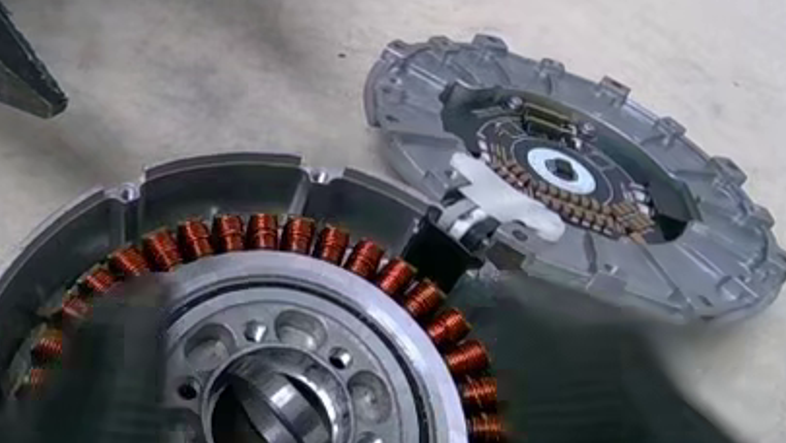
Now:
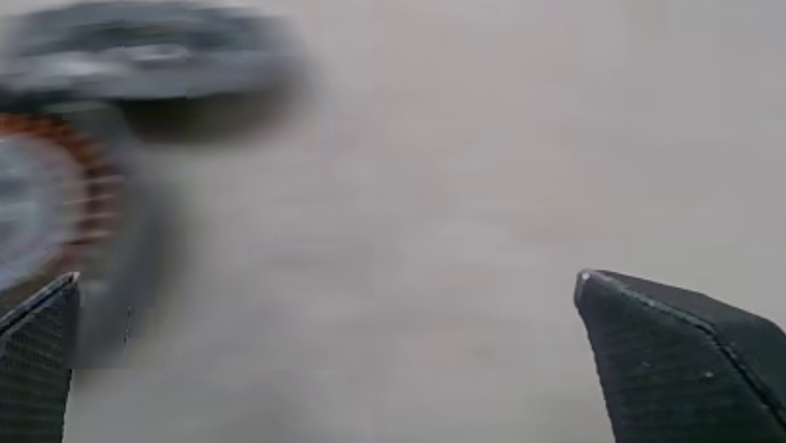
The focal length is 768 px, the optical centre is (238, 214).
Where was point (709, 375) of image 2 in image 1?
on the gripper
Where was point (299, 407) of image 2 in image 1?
out of view
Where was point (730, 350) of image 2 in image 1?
on the gripper
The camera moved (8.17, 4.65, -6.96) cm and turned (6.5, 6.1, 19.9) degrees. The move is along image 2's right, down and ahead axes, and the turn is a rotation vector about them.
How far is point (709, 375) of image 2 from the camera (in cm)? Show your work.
Same point in image 1: it moves with the camera, so can't triangulate
Depth by eye ≈ 7.3 cm
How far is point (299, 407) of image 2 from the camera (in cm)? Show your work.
Same point in image 1: out of view, so can't triangulate
Depth by eye ≈ 15.1 cm
